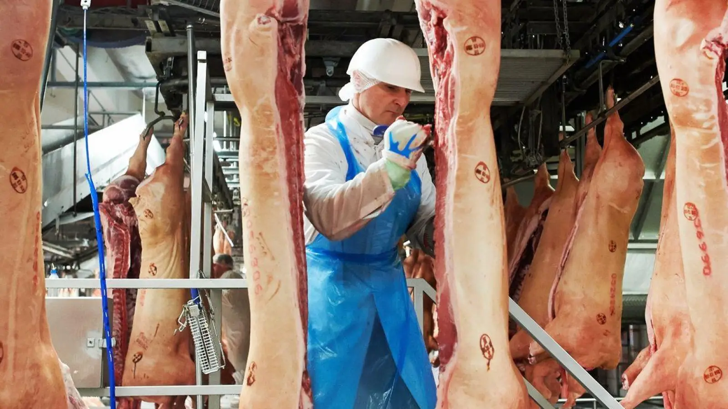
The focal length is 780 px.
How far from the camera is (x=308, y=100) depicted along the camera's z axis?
4473mm

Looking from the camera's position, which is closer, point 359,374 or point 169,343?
point 359,374

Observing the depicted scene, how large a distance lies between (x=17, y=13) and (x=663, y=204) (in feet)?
7.38

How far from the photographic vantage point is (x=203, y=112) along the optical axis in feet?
12.0

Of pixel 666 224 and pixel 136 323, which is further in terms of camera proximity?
pixel 136 323

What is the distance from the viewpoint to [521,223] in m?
5.56

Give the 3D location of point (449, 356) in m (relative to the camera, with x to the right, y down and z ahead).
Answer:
(0.23, 0.41, 2.08)

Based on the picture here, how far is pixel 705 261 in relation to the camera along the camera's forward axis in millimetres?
2289

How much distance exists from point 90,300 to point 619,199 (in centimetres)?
272

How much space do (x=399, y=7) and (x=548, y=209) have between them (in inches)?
72.9

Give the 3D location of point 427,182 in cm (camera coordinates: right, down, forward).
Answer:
(25, -9, 304)

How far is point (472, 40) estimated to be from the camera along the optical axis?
2168 millimetres

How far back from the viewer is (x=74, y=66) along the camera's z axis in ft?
32.9

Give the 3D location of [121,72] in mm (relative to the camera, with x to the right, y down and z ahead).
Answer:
(-2949, -1603, 9438)

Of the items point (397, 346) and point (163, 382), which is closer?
point (397, 346)

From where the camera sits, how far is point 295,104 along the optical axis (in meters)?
2.17

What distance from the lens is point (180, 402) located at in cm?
461

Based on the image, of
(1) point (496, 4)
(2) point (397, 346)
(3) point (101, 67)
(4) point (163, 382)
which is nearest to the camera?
(1) point (496, 4)

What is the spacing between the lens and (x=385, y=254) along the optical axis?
2812 millimetres

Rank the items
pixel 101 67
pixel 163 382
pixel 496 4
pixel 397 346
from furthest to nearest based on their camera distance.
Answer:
pixel 101 67 → pixel 163 382 → pixel 397 346 → pixel 496 4

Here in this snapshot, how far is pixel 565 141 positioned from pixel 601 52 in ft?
2.93

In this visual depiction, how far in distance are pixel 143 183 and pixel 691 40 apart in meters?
3.37

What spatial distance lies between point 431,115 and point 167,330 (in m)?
2.60
